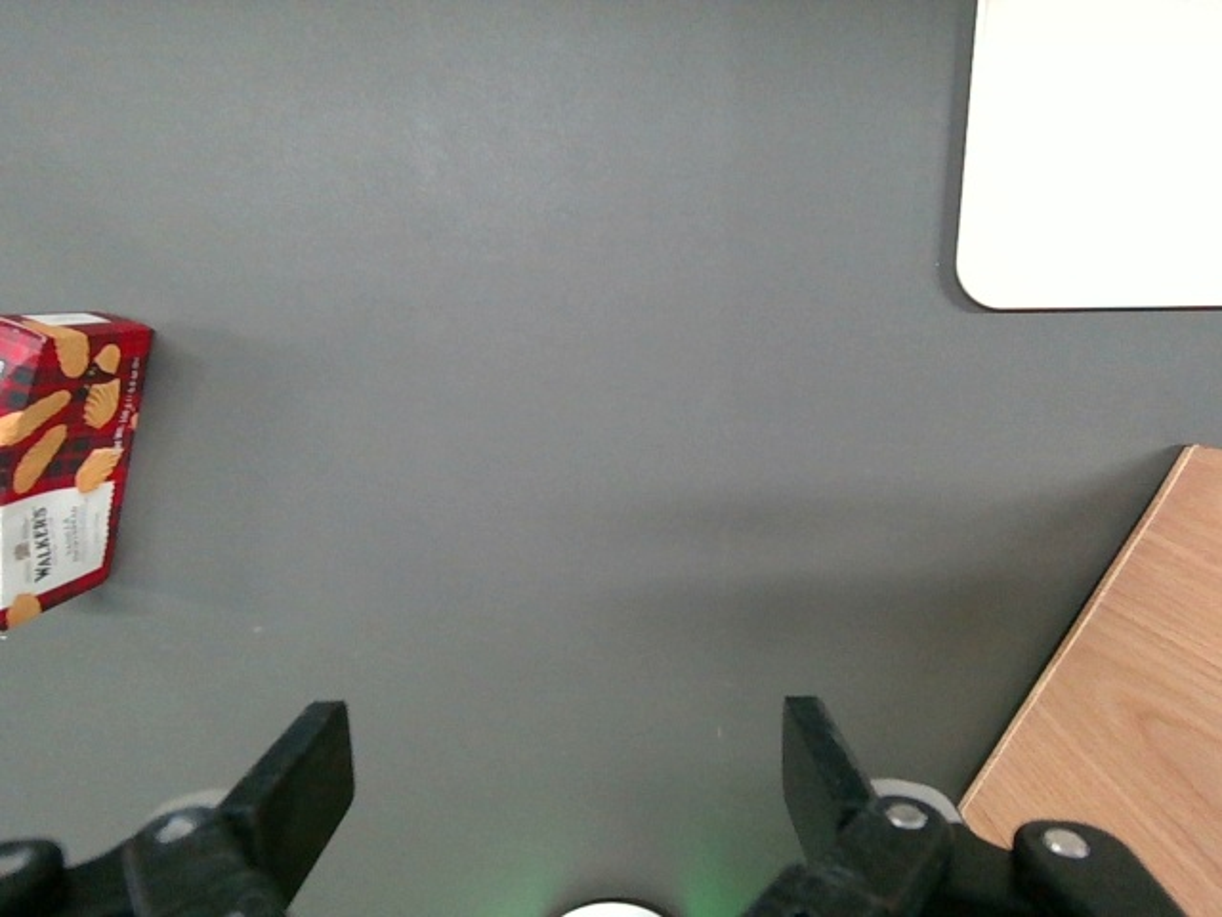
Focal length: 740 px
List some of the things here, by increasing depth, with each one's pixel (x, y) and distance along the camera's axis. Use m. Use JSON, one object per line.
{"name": "red cookie box", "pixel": [71, 384], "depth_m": 0.491}
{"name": "white rectangular board", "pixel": [1093, 176], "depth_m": 0.516}

